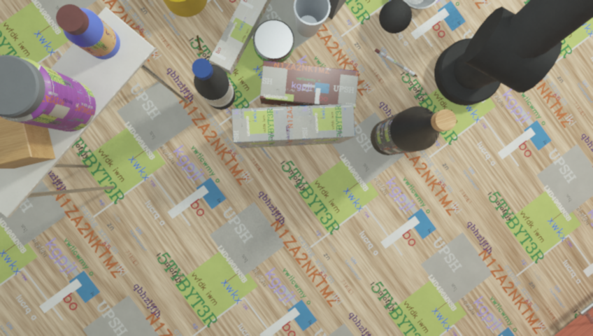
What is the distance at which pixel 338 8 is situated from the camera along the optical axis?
85.5 cm

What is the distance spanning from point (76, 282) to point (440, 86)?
0.86 meters

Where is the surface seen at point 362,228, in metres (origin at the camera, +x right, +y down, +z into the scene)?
(0.141, 0.129, 0.883)

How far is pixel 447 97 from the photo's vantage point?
88.3 centimetres

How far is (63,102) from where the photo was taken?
1.503 feet

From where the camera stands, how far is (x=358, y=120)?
2.902 ft

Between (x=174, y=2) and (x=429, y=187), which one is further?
(x=429, y=187)

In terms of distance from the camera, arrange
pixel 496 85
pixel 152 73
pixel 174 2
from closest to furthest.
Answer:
pixel 152 73 → pixel 174 2 → pixel 496 85

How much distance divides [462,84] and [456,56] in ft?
0.20

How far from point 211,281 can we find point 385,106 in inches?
20.52

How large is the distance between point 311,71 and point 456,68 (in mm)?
300

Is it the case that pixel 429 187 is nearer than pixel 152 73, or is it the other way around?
pixel 152 73

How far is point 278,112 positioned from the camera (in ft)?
2.31

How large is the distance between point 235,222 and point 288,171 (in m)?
0.15

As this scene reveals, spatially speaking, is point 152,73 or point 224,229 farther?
point 224,229

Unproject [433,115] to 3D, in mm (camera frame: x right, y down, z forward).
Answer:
(198, -75, 600)

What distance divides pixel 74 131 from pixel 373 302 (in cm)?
65.7

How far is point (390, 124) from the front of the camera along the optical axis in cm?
73.8

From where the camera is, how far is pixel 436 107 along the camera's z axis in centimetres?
89.4

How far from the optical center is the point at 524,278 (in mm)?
900

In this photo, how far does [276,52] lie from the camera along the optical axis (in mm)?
842

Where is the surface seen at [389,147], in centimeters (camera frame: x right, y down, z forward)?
(17.5, -3.9, 78.2)

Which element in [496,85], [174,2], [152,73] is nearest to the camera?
[152,73]
